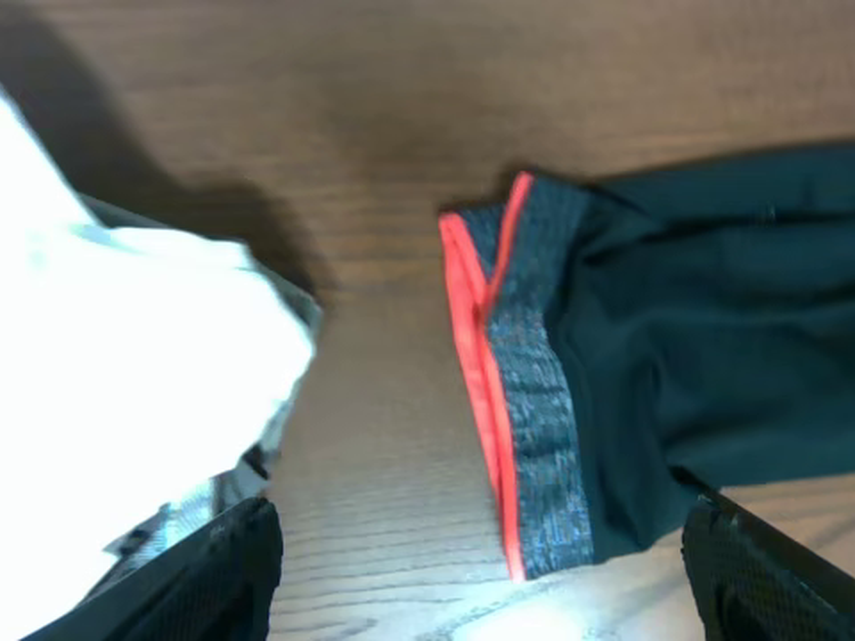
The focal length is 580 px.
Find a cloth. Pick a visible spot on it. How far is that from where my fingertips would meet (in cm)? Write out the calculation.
Where the fingertips would meet: at (479, 525), depth: about 9.5 cm
Cloth: at (759, 317), depth: about 34.3 cm
Forward = object depth - fingertip depth = 34.3 - 9.5 = 24.8 cm
Right of the fingertips: about 16.4 cm
Down from the fingertips: about -3.6 cm
Straight-line distance = sqrt(forward^2 + right^2 + down^2) = sqrt(24.8^2 + 16.4^2 + (-3.6)^2) = 29.9 cm
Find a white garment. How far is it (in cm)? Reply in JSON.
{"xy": [111, 344], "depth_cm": 22.2}
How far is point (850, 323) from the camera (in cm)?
35.7
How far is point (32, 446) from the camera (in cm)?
22.2
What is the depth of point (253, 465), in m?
0.298
